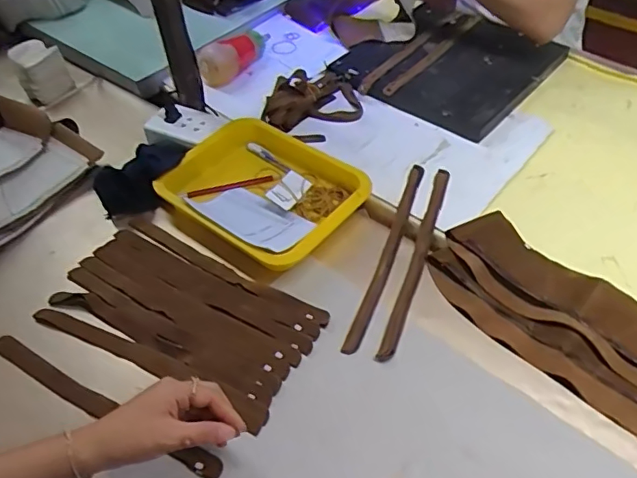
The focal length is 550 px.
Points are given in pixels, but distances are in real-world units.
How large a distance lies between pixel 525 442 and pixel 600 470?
0.226 feet

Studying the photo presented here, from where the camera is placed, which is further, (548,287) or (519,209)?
(519,209)

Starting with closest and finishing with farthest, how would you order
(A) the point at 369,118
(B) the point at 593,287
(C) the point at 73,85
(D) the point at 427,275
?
1. (B) the point at 593,287
2. (D) the point at 427,275
3. (A) the point at 369,118
4. (C) the point at 73,85

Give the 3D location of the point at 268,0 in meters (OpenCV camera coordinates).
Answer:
(-0.097, -0.468, 1.072)

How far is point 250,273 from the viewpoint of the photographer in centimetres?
66.5

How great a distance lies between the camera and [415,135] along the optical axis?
816mm

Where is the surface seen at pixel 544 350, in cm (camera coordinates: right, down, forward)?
(24.4, 12.1, 59.2)

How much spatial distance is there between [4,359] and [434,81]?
2.358 ft

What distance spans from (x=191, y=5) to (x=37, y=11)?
288 millimetres

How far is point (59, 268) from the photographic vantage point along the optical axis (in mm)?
685

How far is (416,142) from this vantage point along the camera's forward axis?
804 millimetres

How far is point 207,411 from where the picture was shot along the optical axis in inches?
19.13

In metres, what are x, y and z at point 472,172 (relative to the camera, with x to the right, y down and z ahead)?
(0.215, -0.092, 0.763)

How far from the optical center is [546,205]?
72.2 centimetres

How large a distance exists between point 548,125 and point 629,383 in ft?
1.36

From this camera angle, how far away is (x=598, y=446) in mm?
518

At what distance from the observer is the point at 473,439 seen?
0.52 meters

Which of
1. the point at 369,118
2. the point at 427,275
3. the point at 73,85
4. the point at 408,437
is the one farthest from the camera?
the point at 73,85

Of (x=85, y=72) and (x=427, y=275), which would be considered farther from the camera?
(x=85, y=72)

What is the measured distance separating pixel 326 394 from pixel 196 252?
0.835ft

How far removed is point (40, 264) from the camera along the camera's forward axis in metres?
0.69

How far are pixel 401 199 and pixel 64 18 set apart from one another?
74.9cm

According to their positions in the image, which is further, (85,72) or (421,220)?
(85,72)
